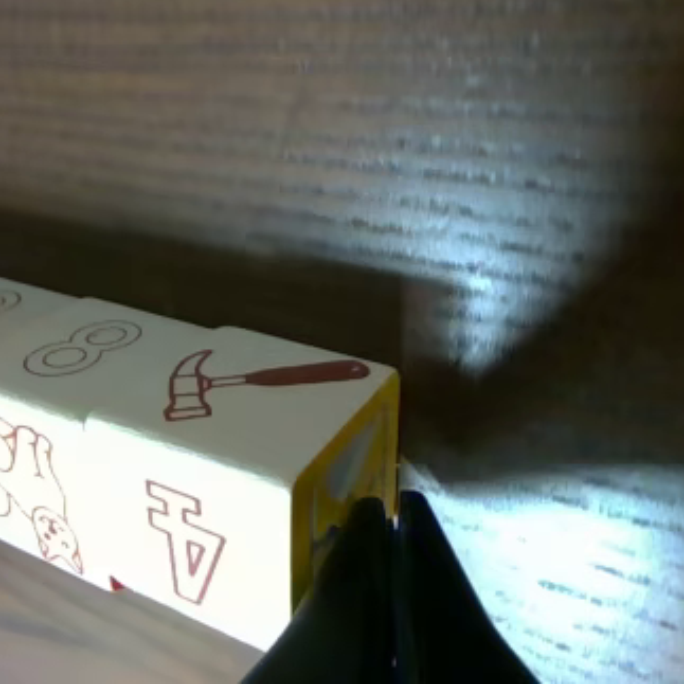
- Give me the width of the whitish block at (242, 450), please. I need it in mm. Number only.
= 32
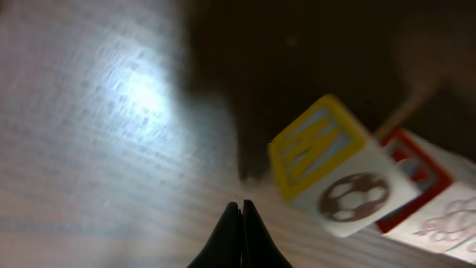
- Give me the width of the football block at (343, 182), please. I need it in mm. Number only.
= 41
